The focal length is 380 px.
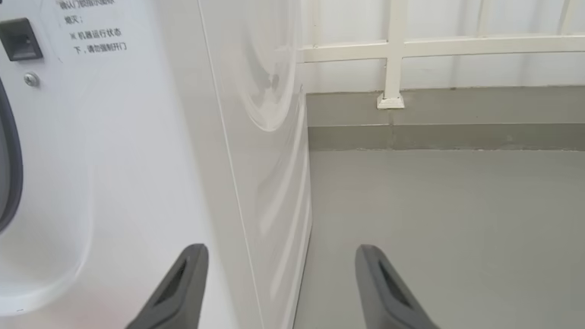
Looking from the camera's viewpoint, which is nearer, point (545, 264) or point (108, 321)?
point (108, 321)

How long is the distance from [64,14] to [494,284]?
0.685 metres

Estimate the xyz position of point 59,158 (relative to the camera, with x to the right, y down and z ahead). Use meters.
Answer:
(-0.163, -0.005, 0.253)

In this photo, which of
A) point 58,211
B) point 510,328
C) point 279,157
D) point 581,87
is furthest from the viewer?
point 581,87

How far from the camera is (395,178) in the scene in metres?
0.937

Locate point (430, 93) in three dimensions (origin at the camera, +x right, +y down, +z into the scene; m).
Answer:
(0.417, -0.211, 1.211)

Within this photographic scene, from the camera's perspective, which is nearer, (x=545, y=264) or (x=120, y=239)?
(x=120, y=239)

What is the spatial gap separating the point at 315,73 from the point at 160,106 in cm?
106.0

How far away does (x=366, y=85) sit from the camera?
121.6cm

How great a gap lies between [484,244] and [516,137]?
0.415m

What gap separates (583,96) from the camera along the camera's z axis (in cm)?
110.3

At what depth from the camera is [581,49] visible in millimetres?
1018

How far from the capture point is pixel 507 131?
0.998 metres

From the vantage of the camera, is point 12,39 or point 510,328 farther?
point 510,328

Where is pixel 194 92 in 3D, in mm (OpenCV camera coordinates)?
(-56, -41, 218)

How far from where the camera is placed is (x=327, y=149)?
110.2 cm

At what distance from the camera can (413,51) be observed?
1.092m

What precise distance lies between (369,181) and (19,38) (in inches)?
31.69

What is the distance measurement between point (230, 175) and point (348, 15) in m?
0.985

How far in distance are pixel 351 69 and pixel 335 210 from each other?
0.534 metres

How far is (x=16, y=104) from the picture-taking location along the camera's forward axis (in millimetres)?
238

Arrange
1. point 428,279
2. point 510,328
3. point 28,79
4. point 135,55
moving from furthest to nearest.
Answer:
point 428,279 > point 510,328 > point 28,79 > point 135,55

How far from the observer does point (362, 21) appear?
113.9cm
